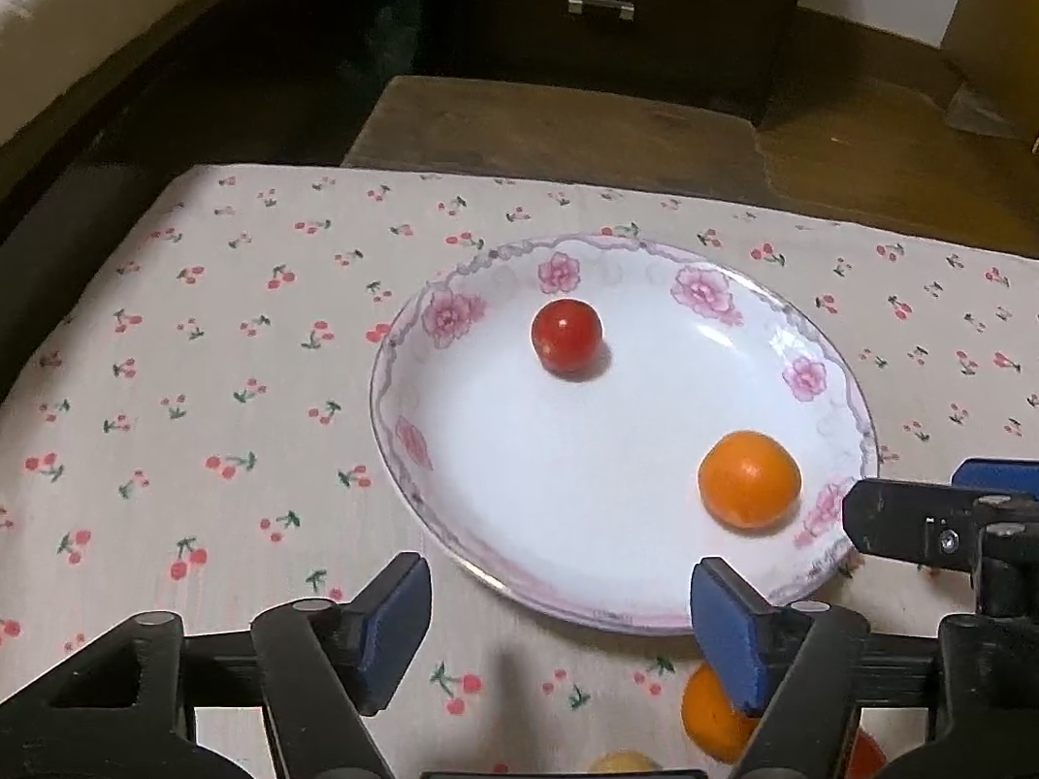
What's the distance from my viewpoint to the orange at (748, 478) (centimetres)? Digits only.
24

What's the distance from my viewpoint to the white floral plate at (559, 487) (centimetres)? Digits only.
26

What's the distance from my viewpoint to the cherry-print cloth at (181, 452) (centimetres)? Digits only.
25

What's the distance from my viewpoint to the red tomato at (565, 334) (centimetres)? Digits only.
28

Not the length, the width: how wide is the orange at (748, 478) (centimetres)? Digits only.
3

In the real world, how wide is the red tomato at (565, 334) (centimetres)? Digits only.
3

